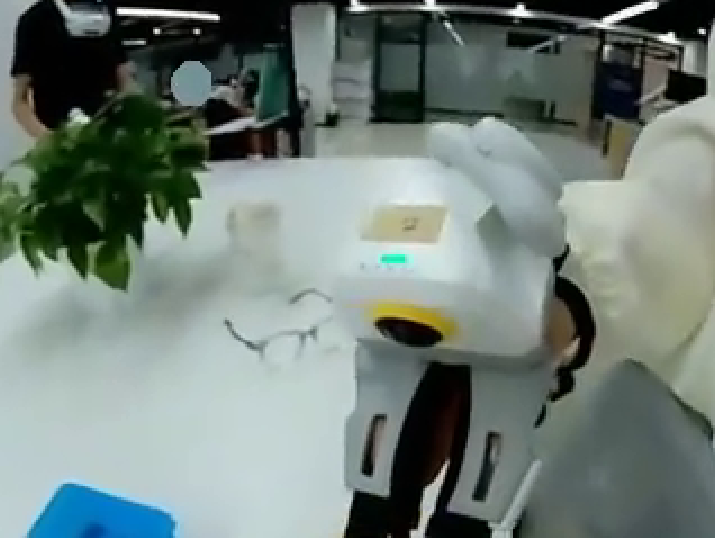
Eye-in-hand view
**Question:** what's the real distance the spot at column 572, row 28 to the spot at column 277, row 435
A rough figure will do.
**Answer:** 6261 mm.

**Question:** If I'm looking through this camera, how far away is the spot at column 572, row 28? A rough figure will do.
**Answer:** 5037 mm.

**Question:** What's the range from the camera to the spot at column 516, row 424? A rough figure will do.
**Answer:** 162 mm.

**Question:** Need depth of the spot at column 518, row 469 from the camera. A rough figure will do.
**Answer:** 156 mm.

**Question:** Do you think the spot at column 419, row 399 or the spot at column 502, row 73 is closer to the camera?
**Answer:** The spot at column 419, row 399.

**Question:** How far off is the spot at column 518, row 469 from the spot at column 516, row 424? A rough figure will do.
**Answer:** 17 mm.

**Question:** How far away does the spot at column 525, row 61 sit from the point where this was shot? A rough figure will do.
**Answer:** 5284 mm.

